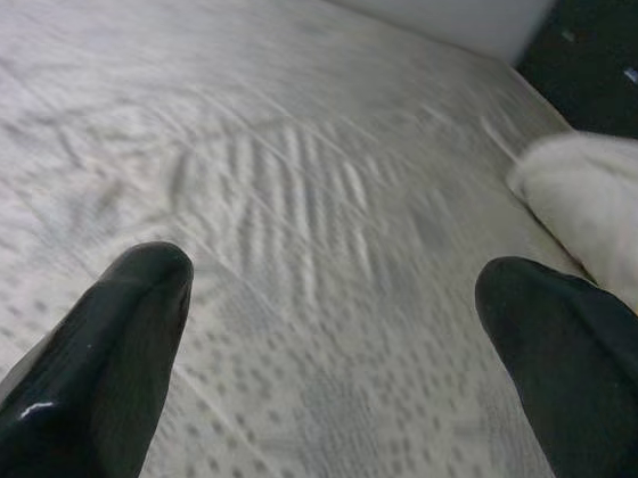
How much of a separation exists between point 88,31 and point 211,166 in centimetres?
35.1

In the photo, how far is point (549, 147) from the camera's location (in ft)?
2.505

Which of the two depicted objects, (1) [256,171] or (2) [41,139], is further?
(1) [256,171]

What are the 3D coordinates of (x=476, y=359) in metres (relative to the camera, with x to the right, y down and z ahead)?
(0.155, 0.119, 0.455)

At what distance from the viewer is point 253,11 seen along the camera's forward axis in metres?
1.025

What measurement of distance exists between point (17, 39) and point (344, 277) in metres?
0.541

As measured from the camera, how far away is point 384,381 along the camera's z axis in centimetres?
39.4

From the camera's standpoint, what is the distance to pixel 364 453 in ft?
1.115

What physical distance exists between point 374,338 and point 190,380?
0.173 meters

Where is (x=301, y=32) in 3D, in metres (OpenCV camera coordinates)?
(-0.041, -0.467, 1.035)

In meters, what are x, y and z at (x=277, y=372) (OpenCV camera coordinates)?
(-0.033, 0.107, 0.364)

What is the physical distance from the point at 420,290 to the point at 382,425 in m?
0.178

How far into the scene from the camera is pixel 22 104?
50.5cm

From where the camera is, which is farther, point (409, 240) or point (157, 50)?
point (157, 50)

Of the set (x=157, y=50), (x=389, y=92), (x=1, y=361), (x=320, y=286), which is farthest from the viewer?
(x=389, y=92)

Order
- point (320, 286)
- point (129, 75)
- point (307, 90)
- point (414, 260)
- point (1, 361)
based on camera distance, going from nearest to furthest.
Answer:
point (1, 361)
point (320, 286)
point (414, 260)
point (129, 75)
point (307, 90)

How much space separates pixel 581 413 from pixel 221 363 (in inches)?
12.33

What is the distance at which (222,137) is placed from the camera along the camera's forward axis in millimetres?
594

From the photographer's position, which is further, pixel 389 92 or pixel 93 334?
pixel 389 92

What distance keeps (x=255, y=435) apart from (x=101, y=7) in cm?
76.0

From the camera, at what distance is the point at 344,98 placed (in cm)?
83.6

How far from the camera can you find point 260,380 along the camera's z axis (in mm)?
354

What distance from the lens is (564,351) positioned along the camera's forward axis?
0.247 feet
